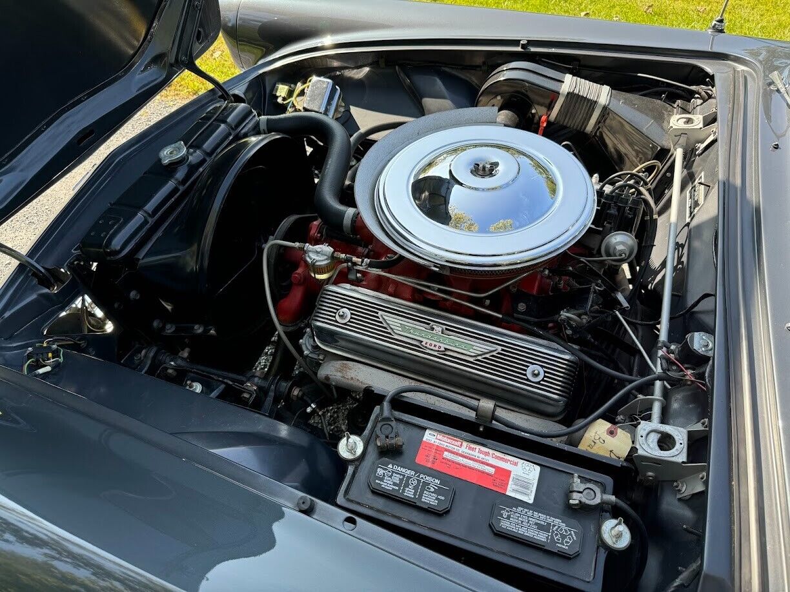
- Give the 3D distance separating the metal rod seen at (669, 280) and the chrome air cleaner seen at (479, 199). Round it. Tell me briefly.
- Roughly 0.3 metres in a straight line.
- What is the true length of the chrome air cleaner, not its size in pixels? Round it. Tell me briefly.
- Maybe 0.4 metres.
